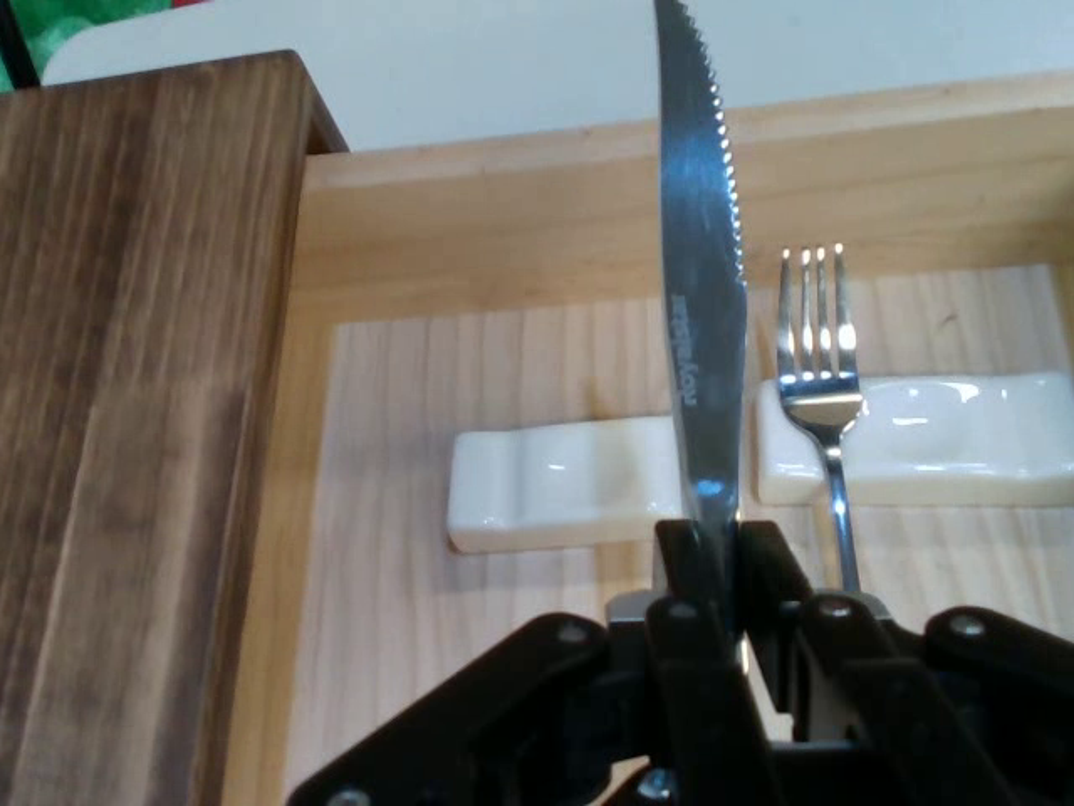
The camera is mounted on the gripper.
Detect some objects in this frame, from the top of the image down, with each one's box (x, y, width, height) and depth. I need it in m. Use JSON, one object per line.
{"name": "light wooden tray", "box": [227, 74, 847, 730], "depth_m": 0.412}
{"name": "silver fork", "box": [777, 243, 86, 348], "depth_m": 0.355}

